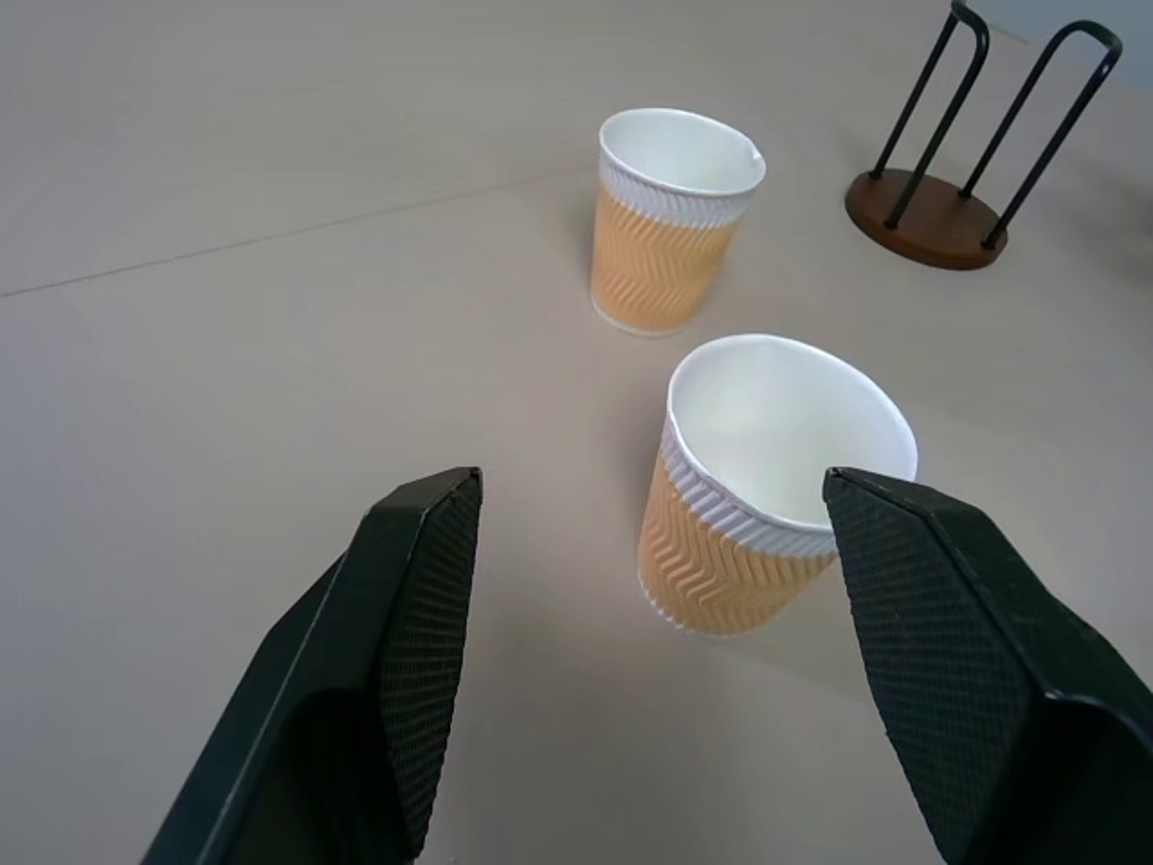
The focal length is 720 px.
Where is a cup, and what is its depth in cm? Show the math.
Location: (766, 409)
Endpoints: (640, 580), (849, 366)
Apparent span = √((849 - 640)² + (580 - 366)²) = 299 px
Physical span ≈ 9.4 cm
Distance from the camera = focal length × physical span / apparent span = 720 × 9.4 / 299 = 22.6 cm
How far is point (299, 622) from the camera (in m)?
0.068
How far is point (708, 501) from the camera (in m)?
0.179
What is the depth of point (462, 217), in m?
0.370
